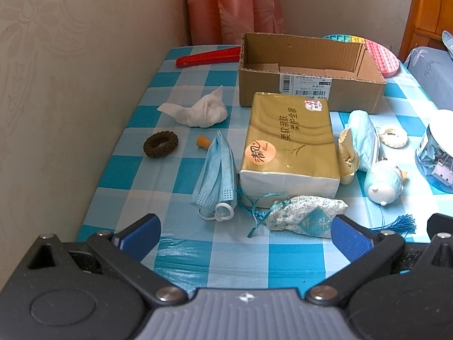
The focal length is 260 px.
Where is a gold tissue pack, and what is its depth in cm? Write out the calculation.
Position in the image: (289, 143)
Endpoints: (244, 148), (337, 155)
Size in pixels = √((337 - 244)² + (155 - 148)²) = 93 px
True size ≈ 9.2 cm
Depth = focal length × true size / size in pixels = 260 × 9.2 / 93 = 25.7 cm
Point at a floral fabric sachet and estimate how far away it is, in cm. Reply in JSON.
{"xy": [303, 212], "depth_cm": 23.5}
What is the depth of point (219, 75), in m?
0.467
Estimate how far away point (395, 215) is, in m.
0.260
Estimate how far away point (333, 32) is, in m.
1.137
